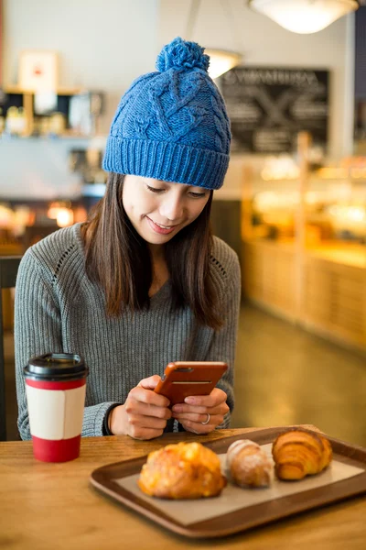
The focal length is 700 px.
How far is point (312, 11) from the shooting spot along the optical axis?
126 inches

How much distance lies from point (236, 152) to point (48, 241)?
7.17 metres

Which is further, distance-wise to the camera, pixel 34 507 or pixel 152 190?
pixel 152 190

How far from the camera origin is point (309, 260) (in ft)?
22.0

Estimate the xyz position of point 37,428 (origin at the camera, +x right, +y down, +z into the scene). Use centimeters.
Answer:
(-24, 25, 112)

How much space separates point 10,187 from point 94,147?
1.06 meters

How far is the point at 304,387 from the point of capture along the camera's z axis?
461 cm

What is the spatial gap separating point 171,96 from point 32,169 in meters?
6.71

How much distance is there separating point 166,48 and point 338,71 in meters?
7.73

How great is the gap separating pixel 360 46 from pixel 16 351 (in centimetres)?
776

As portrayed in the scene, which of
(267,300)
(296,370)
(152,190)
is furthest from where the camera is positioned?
(267,300)

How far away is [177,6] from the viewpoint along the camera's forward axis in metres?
8.13

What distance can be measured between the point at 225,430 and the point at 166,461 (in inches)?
14.5

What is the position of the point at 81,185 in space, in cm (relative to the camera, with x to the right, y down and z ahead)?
(-116, -102, 800)

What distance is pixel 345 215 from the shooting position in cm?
653

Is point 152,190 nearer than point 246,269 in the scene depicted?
Yes

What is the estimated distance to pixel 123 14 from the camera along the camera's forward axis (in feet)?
26.4

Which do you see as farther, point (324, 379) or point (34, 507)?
point (324, 379)

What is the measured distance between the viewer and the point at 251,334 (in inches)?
251

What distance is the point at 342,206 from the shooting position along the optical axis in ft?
21.6

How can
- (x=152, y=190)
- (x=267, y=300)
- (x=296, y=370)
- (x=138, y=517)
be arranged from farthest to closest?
(x=267, y=300) → (x=296, y=370) → (x=152, y=190) → (x=138, y=517)

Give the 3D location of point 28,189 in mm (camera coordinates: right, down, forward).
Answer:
(-1748, -970, 7898)

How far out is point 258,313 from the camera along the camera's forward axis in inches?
297
